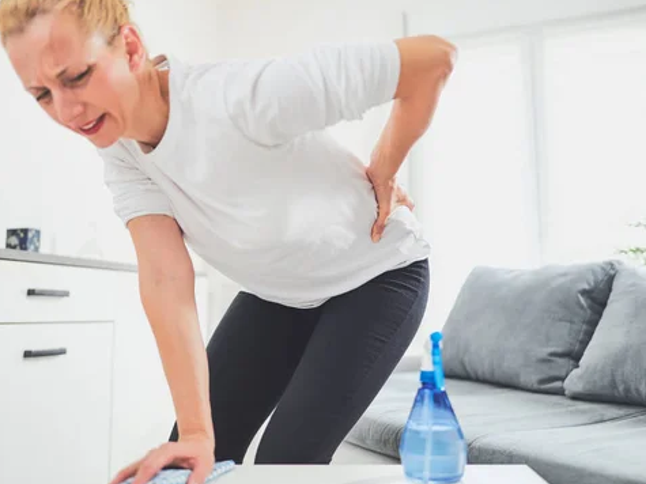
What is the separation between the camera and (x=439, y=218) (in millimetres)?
3744

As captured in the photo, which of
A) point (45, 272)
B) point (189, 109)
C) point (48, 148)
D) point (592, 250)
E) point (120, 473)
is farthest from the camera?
point (592, 250)

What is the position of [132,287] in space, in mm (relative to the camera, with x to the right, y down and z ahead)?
(-707, 169, 2478)

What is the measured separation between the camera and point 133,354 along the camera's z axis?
2456mm

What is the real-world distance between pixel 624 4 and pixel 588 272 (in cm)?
190

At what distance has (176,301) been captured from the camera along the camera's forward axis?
1.03m

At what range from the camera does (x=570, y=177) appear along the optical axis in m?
3.51

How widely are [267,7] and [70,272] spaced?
2.72 metres

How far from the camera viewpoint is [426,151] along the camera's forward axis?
3820 mm

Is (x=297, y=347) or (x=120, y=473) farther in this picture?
(x=297, y=347)

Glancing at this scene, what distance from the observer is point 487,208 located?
11.9 ft

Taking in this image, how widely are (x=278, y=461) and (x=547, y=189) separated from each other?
2.90m

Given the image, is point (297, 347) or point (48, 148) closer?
point (297, 347)

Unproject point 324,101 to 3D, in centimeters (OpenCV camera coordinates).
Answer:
(0, -19, 88)

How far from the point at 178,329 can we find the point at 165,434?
181cm

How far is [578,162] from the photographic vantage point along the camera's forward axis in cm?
350

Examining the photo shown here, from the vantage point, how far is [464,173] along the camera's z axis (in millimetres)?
3717

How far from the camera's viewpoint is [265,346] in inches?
45.1

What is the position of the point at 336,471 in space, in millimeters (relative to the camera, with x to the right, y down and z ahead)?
(18, 309, 897)

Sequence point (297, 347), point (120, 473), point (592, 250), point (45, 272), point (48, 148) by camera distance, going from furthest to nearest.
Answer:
point (592, 250)
point (48, 148)
point (45, 272)
point (297, 347)
point (120, 473)

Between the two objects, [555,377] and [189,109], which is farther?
[555,377]

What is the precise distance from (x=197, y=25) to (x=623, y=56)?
2469mm

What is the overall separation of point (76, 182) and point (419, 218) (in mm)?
1865
